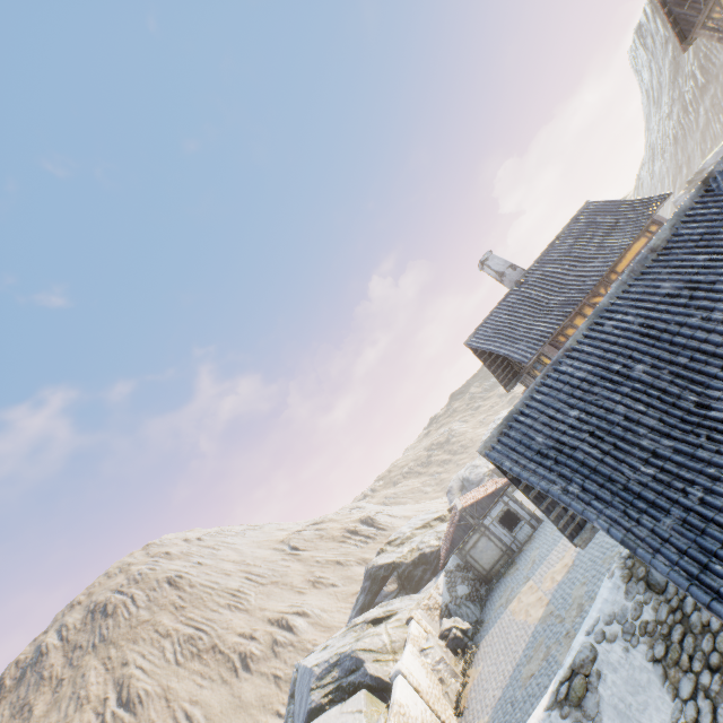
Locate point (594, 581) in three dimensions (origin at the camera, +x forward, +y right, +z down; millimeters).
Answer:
(14195, 9160, 8628)

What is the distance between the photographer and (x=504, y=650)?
16500 mm

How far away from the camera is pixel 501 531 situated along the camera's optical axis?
25.4 m

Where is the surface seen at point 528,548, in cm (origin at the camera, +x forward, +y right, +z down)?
(2370, 1093, 1226)

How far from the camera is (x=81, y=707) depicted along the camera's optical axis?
47406mm

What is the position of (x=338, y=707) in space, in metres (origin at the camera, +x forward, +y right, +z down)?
(17.97, -1.15, 17.21)

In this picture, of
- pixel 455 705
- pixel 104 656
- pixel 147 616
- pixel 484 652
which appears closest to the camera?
pixel 455 705

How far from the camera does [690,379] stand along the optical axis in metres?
5.80

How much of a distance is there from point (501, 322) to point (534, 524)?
632 inches

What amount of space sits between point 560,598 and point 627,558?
35.3ft

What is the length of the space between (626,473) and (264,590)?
6690 centimetres

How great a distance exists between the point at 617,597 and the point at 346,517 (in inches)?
3003

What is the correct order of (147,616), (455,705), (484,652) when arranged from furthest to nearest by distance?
1. (147,616)
2. (484,652)
3. (455,705)

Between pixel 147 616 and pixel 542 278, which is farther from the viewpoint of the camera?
pixel 147 616

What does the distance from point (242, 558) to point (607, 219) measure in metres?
78.7

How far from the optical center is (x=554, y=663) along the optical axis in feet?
41.5

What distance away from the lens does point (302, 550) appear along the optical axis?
68.9m

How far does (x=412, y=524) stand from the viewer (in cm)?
4284

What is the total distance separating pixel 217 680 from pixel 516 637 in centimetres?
4579

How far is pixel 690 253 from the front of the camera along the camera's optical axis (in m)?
7.15

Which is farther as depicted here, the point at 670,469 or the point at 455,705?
the point at 455,705

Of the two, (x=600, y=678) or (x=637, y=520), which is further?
(x=600, y=678)

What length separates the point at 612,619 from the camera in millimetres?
6824
